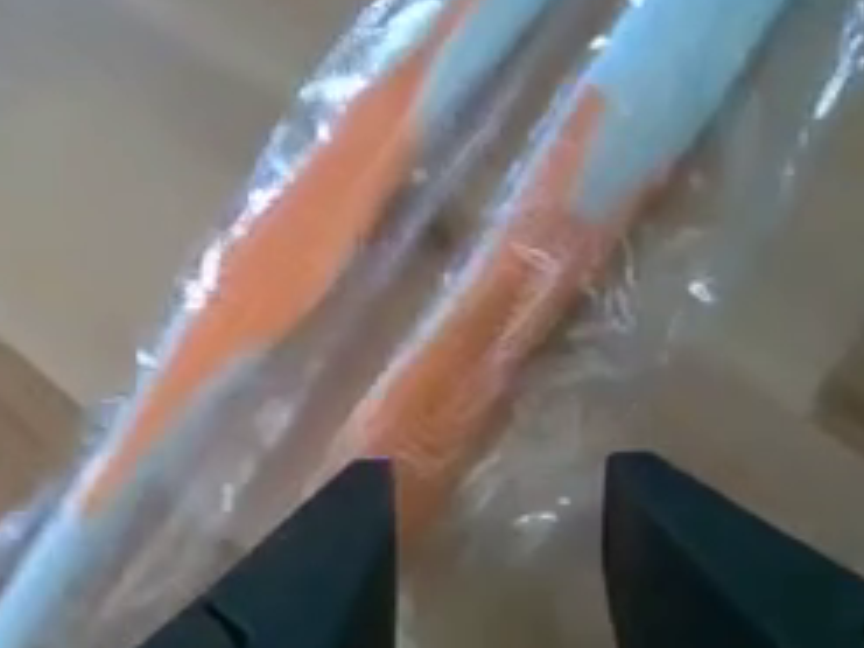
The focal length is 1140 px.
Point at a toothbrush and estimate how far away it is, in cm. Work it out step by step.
Location: (634, 106)
Endpoints: (583, 71), (689, 144)
Size in pixels = sqrt((689 - 583)^2 + (144 - 71)^2) = 129 px
Physical size: about 1.4 cm
Depth = focal length * physical size / size in pixels = 1140 * 1.4 / 129 = 12.4 cm
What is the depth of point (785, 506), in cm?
10.6
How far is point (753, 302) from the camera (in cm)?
11.2
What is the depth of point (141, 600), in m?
0.121
